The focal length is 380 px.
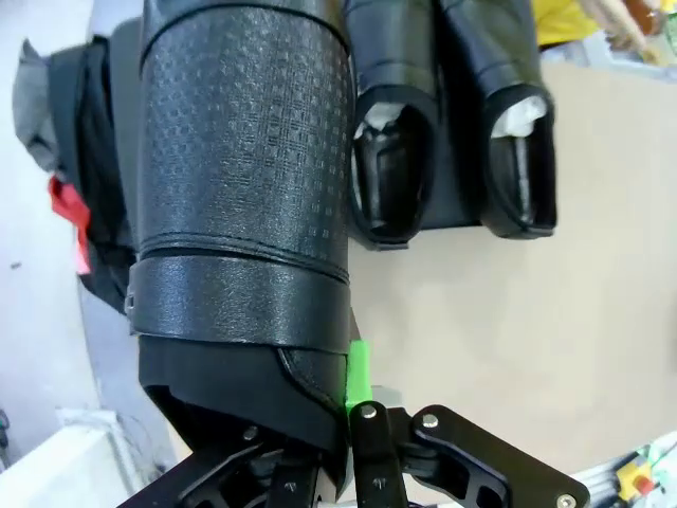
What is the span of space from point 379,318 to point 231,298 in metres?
0.361

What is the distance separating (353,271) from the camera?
1.420 ft

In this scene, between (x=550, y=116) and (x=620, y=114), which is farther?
(x=620, y=114)

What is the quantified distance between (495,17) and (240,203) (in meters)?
0.308

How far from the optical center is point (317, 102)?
98mm

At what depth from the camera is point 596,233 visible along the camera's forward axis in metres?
0.424

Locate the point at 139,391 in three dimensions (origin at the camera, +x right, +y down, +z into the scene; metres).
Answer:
(-0.859, 0.553, 1.408)

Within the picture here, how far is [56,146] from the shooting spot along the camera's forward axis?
641mm

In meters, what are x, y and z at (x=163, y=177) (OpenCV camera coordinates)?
(-0.045, -0.021, 0.089)

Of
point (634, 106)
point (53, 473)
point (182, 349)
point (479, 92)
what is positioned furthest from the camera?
point (53, 473)

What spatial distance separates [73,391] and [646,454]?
2120mm

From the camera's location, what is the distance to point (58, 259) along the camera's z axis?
1386 mm

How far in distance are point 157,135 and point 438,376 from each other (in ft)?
1.393

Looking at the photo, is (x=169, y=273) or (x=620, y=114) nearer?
(x=169, y=273)

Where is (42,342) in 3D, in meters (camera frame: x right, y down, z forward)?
(-1.429, 0.391, 1.409)

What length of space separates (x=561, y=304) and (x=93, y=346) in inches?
66.83

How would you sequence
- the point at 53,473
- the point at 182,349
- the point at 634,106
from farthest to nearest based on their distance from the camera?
the point at 53,473
the point at 634,106
the point at 182,349

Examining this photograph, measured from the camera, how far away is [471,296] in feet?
1.420

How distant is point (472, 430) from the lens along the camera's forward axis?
90 mm

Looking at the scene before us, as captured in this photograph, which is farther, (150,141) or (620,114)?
(620,114)

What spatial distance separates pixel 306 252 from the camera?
97 millimetres

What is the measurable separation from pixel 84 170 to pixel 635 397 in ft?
3.677

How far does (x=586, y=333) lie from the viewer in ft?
1.423
